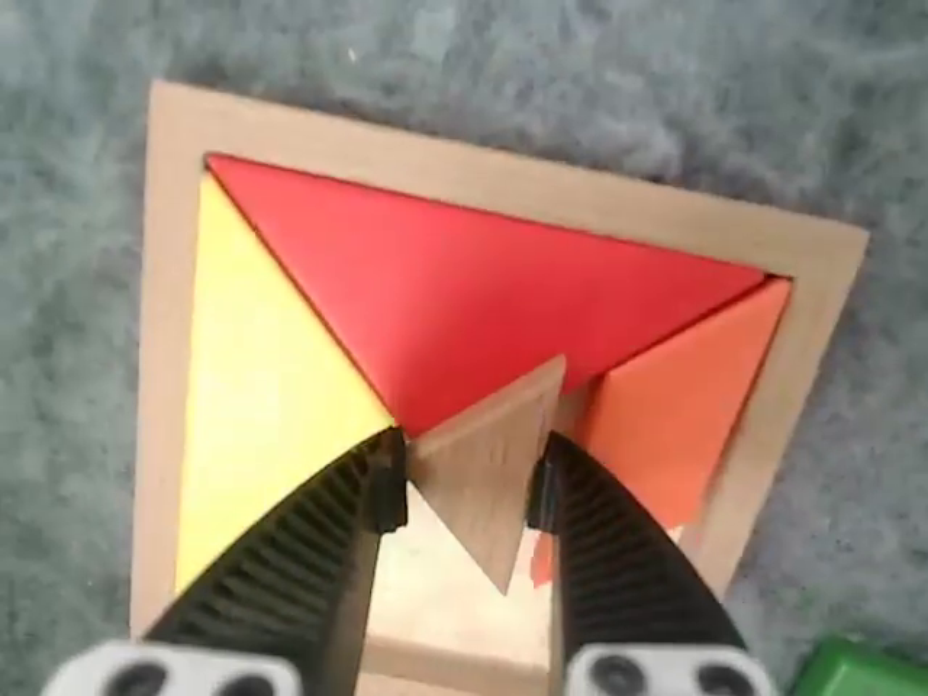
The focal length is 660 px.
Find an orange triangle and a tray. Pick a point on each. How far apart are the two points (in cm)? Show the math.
Orange triangle: at (674, 408), depth ≈ 12.4 cm
Tray: at (508, 173), depth ≈ 11.2 cm
Offset across the image ≈ 5.2 cm
Depth offset = 12.4 − 11.2 = 1.2 cm
Total distance = √(offset across the image² + depth offset²) = √(5.2² + 1.2²) = 5.3 cm
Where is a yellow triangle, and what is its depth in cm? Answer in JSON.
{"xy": [263, 393], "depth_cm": 12.8}
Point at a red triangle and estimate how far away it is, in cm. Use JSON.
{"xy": [479, 290], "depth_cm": 11.9}
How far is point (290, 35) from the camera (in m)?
0.116
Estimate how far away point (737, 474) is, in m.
0.127
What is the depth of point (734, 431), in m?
0.126
